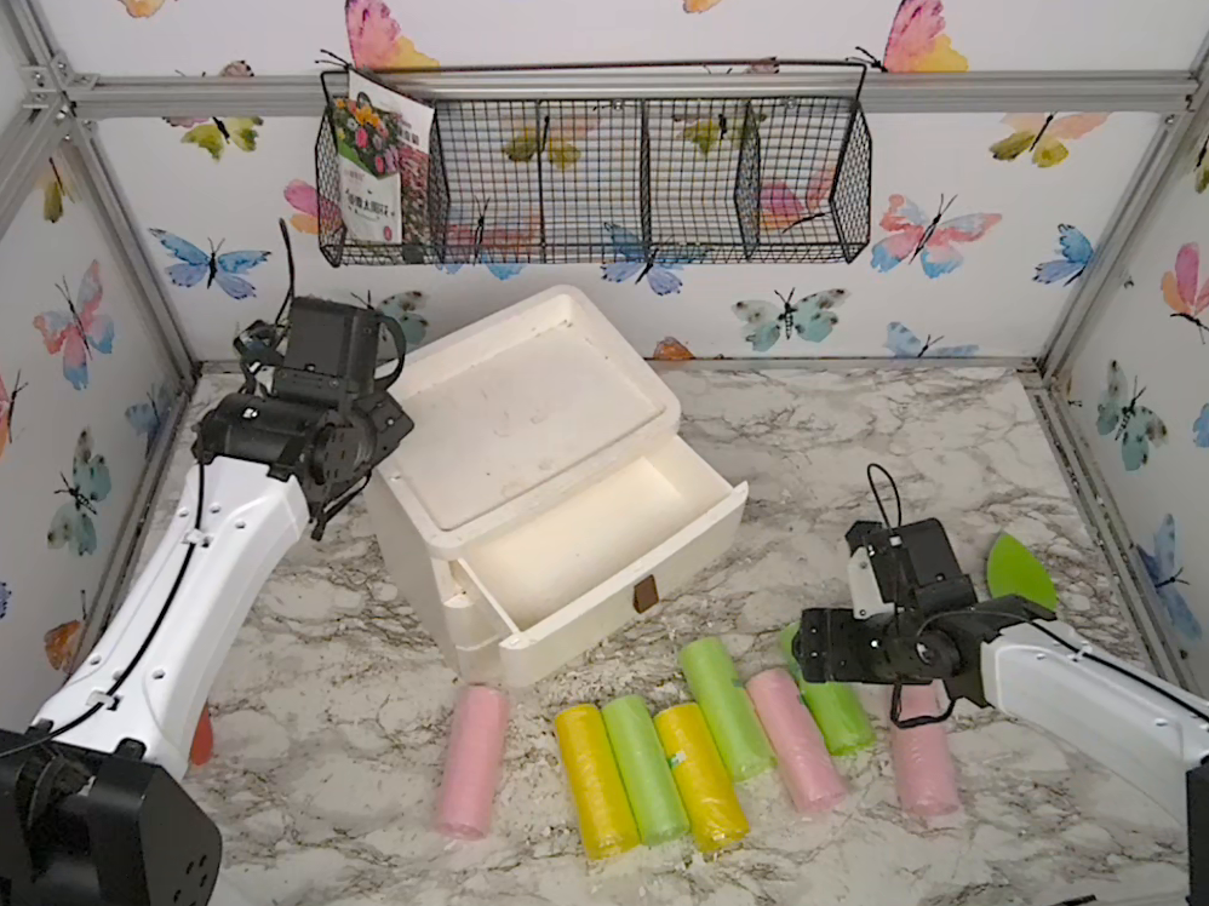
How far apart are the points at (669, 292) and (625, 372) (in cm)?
34.1
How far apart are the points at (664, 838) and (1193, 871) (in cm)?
45.0
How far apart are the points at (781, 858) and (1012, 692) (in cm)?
32.4
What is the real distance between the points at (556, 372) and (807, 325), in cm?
48.0
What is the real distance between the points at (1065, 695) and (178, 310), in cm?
108.4
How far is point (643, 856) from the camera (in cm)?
83.6
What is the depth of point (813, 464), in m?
1.13
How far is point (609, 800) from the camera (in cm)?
83.6
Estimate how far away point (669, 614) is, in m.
1.00
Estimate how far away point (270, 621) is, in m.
0.99
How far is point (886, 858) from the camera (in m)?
0.84
